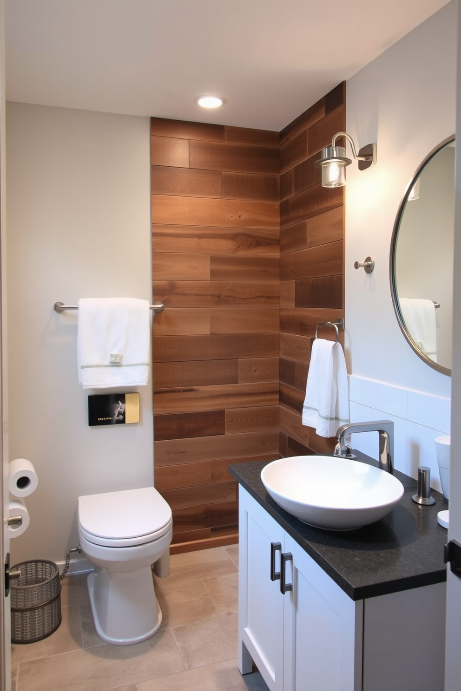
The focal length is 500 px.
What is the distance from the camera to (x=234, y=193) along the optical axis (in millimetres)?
2711

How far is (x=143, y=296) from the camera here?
259cm

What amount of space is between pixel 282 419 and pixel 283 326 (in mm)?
529

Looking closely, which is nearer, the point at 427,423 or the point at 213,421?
the point at 427,423

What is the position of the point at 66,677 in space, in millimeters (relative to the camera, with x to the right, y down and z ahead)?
(-611, 1235, 1847)

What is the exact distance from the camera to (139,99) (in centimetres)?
233

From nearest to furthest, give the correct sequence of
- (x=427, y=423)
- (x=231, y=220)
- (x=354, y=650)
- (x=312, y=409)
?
(x=354, y=650) < (x=427, y=423) < (x=312, y=409) < (x=231, y=220)

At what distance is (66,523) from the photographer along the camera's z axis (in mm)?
2516

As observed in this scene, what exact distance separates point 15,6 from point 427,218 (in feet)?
4.95

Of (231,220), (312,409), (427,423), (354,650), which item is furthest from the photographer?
(231,220)

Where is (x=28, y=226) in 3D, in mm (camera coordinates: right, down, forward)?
(-973, -572, 2393)

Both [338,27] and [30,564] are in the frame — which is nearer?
[338,27]

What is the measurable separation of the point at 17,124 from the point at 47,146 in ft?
0.53

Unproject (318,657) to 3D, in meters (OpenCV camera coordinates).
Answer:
(0.23, 0.81, 1.28)

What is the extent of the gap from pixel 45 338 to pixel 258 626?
160cm

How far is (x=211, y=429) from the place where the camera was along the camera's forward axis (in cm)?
274

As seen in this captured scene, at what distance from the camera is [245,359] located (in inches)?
110

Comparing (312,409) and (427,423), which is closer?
(427,423)

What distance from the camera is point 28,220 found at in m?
2.39

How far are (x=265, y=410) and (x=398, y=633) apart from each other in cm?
172

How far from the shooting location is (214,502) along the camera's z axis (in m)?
2.77

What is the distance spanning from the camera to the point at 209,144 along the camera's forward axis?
2639 millimetres

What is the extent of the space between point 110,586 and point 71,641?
0.27 metres
